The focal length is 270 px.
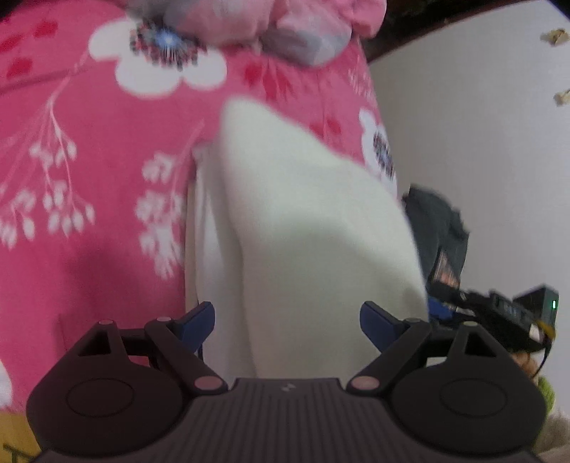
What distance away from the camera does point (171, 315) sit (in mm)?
254

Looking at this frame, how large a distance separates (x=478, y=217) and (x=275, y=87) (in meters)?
1.011

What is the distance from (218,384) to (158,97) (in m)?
0.347

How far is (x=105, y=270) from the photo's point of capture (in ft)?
0.717

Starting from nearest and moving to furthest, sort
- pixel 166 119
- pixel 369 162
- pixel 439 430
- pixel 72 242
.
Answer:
pixel 439 430 < pixel 72 242 < pixel 166 119 < pixel 369 162

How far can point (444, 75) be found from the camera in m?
1.019

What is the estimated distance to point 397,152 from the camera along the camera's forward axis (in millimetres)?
1273

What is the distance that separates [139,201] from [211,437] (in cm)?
26.7

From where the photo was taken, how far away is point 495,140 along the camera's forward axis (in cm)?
85.7

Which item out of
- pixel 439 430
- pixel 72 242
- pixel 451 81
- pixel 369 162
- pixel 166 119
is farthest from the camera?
pixel 451 81

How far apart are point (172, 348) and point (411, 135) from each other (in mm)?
1451

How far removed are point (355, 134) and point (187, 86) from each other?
15.29 inches

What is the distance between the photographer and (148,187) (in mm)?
260

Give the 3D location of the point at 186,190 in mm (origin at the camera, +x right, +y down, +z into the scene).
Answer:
(-117, -64, 289)

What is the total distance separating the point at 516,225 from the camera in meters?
0.801

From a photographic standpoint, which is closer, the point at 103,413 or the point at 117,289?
the point at 103,413

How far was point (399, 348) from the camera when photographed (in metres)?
0.077

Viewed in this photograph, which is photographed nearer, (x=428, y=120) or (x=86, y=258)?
(x=86, y=258)

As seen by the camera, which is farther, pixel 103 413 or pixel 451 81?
pixel 451 81

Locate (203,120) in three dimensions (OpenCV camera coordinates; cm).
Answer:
(-11.2, -16.7, 31.7)

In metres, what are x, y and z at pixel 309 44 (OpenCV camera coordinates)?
(0.042, -0.392, 0.411)

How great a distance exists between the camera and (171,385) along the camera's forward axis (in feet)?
0.189

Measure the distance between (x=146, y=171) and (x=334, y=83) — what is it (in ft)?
1.627
